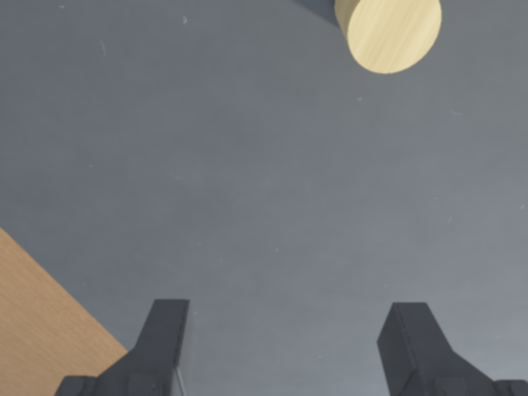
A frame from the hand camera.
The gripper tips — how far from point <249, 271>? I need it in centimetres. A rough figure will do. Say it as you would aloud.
thirty centimetres
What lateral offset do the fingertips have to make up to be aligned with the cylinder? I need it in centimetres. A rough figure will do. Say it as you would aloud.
right six centimetres
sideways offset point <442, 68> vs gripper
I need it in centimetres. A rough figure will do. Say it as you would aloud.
right twelve centimetres
